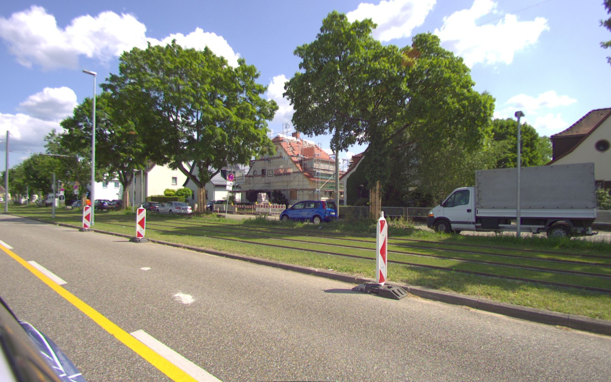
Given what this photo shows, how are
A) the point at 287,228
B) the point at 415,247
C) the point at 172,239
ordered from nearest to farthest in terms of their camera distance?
the point at 415,247 → the point at 172,239 → the point at 287,228

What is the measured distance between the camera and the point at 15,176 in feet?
249

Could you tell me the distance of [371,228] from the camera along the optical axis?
48.3 feet

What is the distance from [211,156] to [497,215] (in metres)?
18.8

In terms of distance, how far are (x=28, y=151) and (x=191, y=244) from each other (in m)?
45.5

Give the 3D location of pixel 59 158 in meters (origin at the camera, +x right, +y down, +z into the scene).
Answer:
(-36.16, -4.54, 47.61)

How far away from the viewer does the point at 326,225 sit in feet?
54.1

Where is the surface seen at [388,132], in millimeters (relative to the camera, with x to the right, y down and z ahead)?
(5096, -3261, 18444)

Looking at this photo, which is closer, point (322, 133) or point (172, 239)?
point (172, 239)

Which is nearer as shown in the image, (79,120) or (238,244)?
(238,244)

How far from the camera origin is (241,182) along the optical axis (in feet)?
144

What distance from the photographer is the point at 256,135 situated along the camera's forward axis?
25.1m

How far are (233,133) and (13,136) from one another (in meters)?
33.1

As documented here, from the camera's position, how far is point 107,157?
38191 mm

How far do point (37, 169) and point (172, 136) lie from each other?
5721 centimetres

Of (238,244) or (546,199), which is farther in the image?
(546,199)

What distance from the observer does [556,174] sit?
38.1ft

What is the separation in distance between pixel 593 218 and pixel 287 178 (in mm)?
29862

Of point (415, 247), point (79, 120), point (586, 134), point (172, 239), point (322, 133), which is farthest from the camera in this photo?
point (79, 120)

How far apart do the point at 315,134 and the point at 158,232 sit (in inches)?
402

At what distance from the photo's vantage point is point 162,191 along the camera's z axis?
62.4 meters

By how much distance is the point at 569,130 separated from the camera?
2374 cm

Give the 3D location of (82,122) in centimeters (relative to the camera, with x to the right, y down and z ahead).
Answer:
(-2388, -720, 3471)
